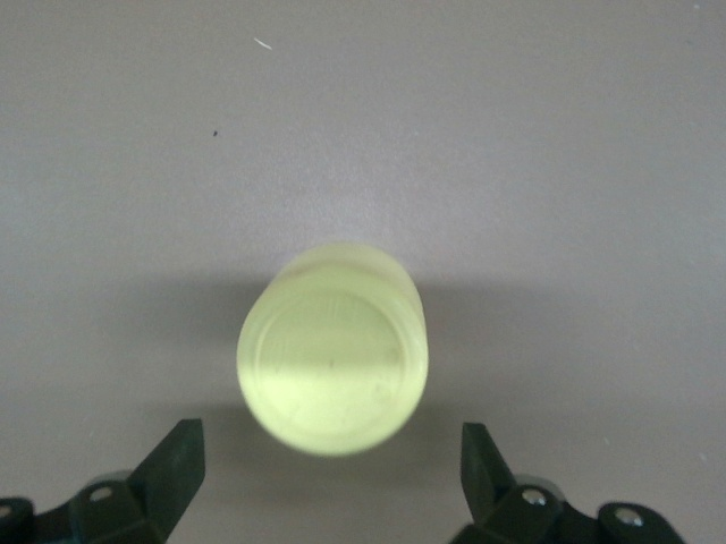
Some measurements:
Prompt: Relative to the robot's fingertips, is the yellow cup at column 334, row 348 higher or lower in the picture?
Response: higher

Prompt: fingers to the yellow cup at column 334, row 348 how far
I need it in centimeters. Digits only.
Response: 5.6

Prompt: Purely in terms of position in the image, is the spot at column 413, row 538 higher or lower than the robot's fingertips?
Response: lower

